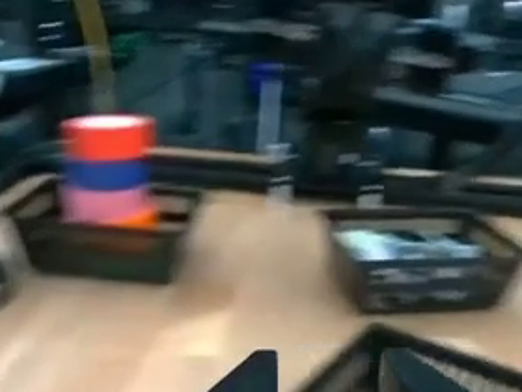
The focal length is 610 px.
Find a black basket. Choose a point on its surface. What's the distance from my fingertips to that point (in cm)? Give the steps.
Where the fingertips would meet: at (326, 377), depth ≈ 11.0 cm
Black basket: at (71, 249), depth ≈ 49.0 cm
Ahead = object depth - fingertip depth = 49.0 - 11.0 = 38.0 cm
Right of the fingertips ≈ -17.1 cm
Down from the fingertips ≈ -3.7 cm
Straight-line distance = √(ahead² + right² + down²) = √(38.0² + (-17.1)² + (-3.7)²) = 41.8 cm
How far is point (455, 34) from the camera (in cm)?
54.7
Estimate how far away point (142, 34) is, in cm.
311.9
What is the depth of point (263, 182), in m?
0.756
